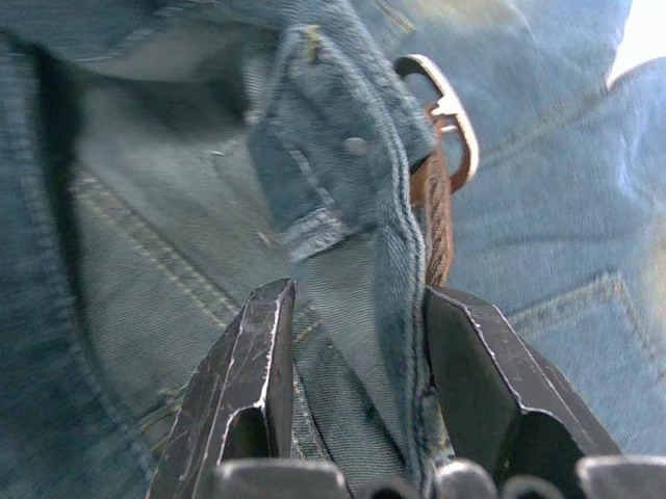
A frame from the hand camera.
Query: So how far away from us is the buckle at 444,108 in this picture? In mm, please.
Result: 112 mm
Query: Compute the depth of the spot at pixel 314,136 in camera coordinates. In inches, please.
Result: 4.5 in
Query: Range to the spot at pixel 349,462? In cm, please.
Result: 10.9 cm
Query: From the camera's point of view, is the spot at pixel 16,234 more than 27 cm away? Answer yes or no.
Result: no
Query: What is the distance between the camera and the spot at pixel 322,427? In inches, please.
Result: 4.6 in
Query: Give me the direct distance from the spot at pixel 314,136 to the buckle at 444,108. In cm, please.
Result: 3.7 cm
